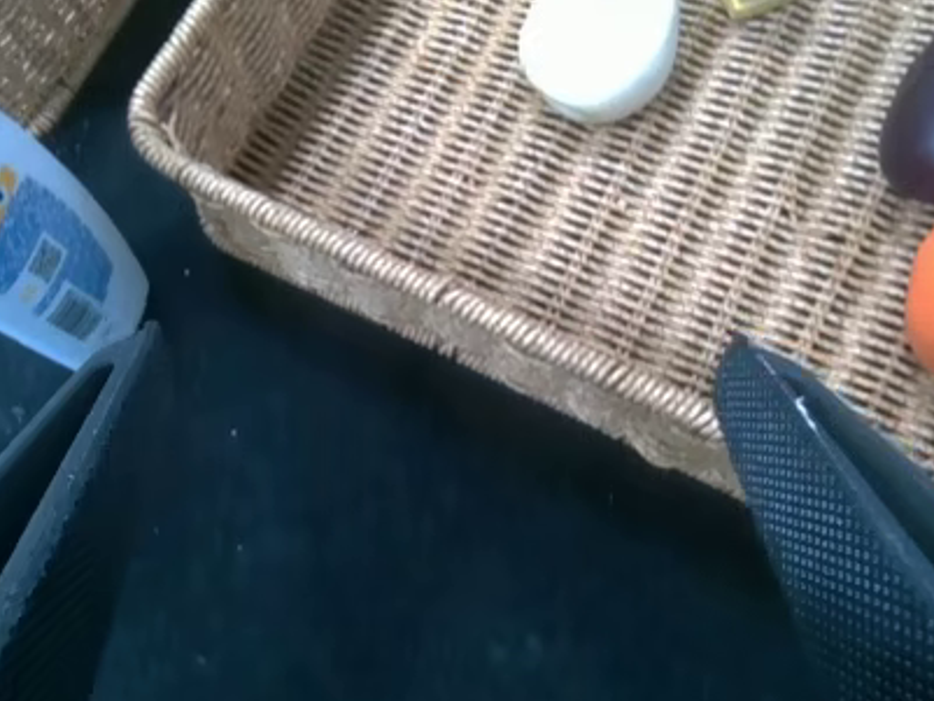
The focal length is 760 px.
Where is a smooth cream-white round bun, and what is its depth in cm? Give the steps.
Position in the image: (602, 33)
Endpoints: (520, 45), (676, 45)
Span in pixels = 676 - 520 = 156 px
Actual span ≈ 5.6 cm
Depth = focal length · actual span / span in pixels = 760 · 5.6 / 156 = 27.3 cm
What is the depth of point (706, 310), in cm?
27.8
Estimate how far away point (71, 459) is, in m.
0.093
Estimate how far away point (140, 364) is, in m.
0.110
